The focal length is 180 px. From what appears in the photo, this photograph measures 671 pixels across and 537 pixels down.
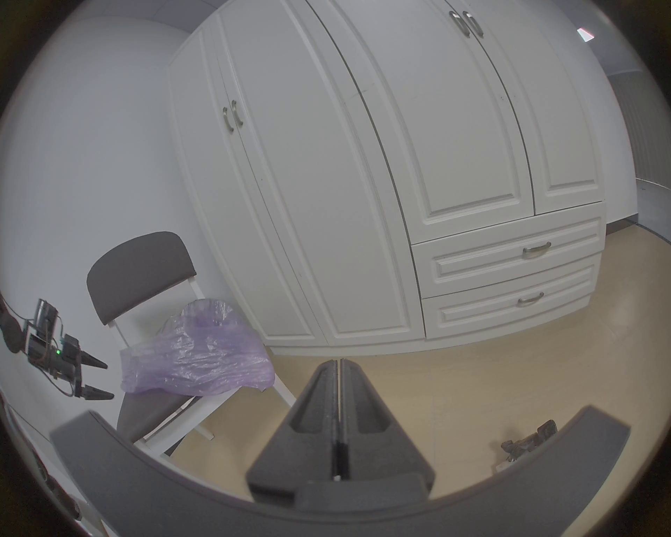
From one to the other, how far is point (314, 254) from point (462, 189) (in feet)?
1.578

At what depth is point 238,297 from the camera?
0.805m

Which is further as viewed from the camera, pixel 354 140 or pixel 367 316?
pixel 367 316

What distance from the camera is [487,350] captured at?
0.510 m

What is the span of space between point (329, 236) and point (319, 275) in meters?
0.143

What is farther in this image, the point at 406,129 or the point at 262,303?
the point at 262,303

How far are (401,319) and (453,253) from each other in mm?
283

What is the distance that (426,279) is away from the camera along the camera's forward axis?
0.515 meters

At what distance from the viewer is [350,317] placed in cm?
66.4

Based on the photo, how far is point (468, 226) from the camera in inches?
16.59

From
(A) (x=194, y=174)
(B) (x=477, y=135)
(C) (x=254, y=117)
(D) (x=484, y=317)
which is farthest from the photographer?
(A) (x=194, y=174)

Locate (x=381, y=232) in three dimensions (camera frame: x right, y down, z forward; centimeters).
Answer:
(13.1, -10.6, 50.3)

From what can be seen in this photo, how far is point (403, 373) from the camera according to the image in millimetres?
597

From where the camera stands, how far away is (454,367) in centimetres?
52.3

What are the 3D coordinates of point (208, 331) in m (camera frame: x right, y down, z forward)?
(-0.262, 0.127, 0.313)

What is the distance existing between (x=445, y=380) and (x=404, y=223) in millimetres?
537

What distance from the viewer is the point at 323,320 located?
70.7 cm

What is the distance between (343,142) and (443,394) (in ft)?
2.658

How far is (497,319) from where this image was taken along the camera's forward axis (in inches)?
19.36

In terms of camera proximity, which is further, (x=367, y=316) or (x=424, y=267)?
(x=367, y=316)

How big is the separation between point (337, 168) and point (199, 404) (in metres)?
0.638

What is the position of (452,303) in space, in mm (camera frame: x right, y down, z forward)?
(379, 113, 522)

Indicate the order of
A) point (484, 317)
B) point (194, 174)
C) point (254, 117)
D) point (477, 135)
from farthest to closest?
point (194, 174), point (484, 317), point (254, 117), point (477, 135)
